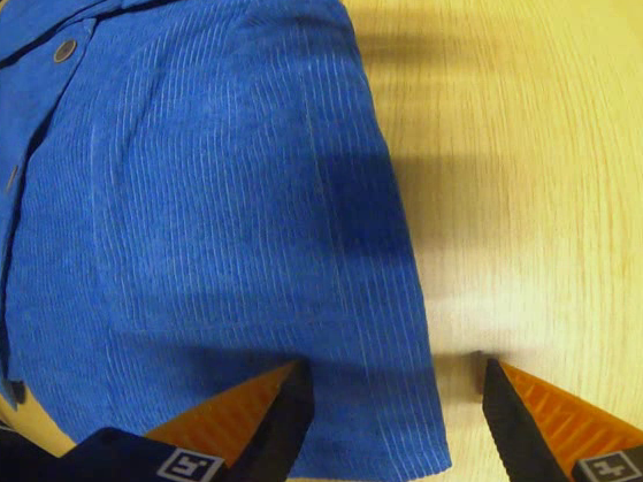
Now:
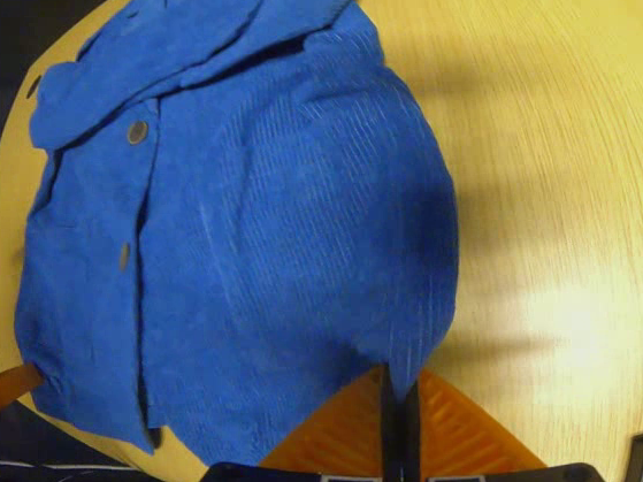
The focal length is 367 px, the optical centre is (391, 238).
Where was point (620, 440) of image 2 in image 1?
hidden
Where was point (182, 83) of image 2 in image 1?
[124, 4]
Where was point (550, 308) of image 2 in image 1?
[482, 296]
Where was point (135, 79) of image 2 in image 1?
[83, 0]
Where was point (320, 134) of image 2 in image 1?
[244, 59]
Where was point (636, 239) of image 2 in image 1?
[589, 230]
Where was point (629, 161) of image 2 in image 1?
[592, 145]
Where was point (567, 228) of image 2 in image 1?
[512, 204]
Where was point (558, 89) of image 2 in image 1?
[525, 58]
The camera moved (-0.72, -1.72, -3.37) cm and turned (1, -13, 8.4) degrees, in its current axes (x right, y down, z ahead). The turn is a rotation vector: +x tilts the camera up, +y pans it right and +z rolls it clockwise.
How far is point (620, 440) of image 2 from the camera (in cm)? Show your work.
Same point in image 1: hidden, so can't triangulate
Depth by eye ~ 13.9 cm
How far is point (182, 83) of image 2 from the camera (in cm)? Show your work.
Same point in image 1: (124, 4)
Lens distortion: too large to triangulate
Depth by eye ~ 20.6 cm
